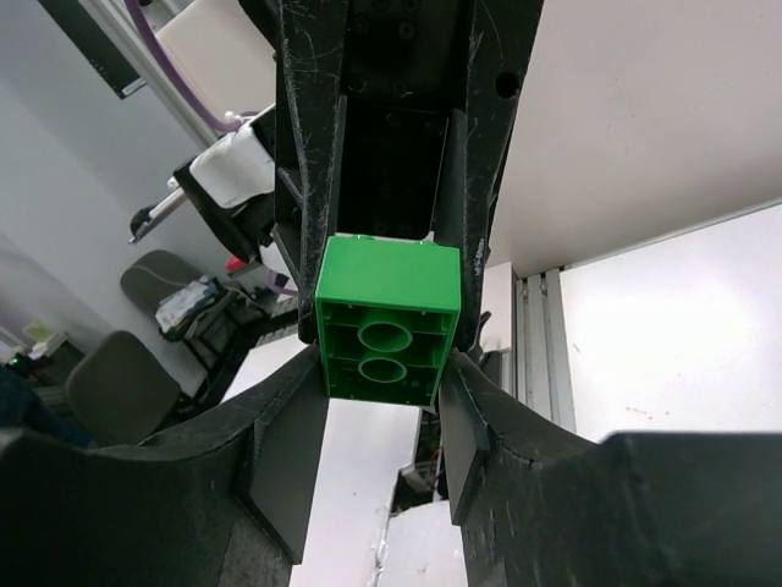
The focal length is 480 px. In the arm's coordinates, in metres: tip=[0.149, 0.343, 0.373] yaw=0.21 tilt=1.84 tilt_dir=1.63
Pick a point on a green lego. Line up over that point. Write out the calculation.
Green lego: pixel (386, 294)
Going straight down, the gripper lands: below the picture
Error right in the picture ≈ 0.020 m
Error up in the picture ≈ -0.025 m, after correcting for the viewing angle (in raw pixels, the point is above the landing spot)
Picture right, in the arm's axes = (cos(yaw), sin(yaw)) = (cos(0.21), sin(0.21)) = (0.978, 0.208)
Picture up, in the arm's axes = (-sin(yaw), cos(yaw)) = (-0.208, 0.978)
Move = error right * picture right + error up * picture up = 0.020 * (0.978, 0.208) + (-0.025) * (-0.208, 0.978) = (0.025, -0.020) m
Target = tip + move = (0.149, 0.343) + (0.025, -0.020) = (0.174, 0.323) m
Distance to move = sqrt(0.025^2 + (-0.020)^2) = 0.032 m
Already lined up (within 0.02 m)? 0.032 >= 0.02, so no
